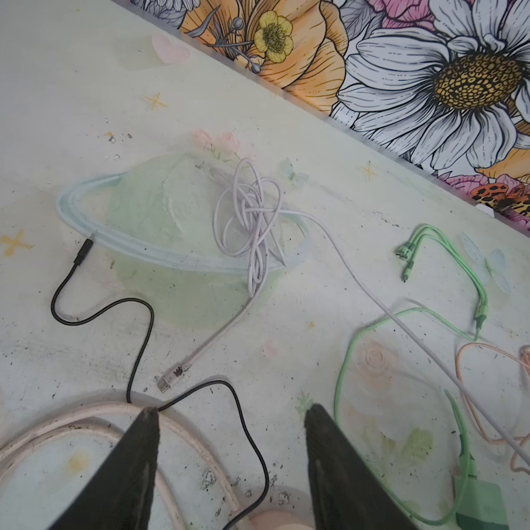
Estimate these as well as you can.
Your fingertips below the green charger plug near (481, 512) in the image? No
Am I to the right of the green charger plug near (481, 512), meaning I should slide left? No
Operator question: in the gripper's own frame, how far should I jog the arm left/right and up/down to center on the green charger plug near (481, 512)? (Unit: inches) Right: 9.7 in and down: 10.1 in
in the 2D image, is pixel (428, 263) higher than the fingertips Yes
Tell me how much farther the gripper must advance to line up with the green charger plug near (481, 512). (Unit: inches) 3.6 in
